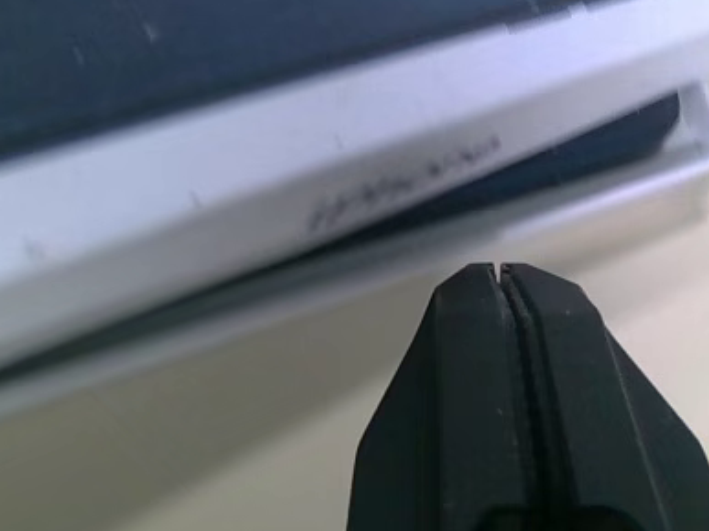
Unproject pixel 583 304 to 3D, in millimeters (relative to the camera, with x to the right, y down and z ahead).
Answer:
(25, 4, 77)

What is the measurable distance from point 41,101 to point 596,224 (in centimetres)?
10.6

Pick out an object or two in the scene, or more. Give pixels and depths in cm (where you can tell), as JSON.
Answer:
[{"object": "white box", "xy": [665, 174], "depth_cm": 15.4}, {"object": "phone", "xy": [590, 160]}]

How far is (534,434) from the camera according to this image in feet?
0.214

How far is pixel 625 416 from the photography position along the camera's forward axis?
0.064 m

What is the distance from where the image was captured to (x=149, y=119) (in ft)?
0.252

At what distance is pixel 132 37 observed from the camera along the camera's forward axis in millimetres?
78

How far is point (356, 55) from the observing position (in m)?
0.085

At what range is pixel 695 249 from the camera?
152mm

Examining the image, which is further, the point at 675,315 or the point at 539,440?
the point at 675,315

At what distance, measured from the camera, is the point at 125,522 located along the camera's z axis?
0.334ft

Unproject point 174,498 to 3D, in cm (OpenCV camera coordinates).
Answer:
(-2.4, 3.2, 10.2)

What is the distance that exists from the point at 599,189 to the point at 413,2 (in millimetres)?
73

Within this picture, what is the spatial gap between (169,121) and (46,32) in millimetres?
16

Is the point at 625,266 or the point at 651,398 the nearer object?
the point at 651,398

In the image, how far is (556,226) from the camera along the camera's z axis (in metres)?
0.138

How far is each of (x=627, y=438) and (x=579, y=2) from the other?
0.063 metres

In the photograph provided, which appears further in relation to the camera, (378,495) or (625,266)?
(625,266)
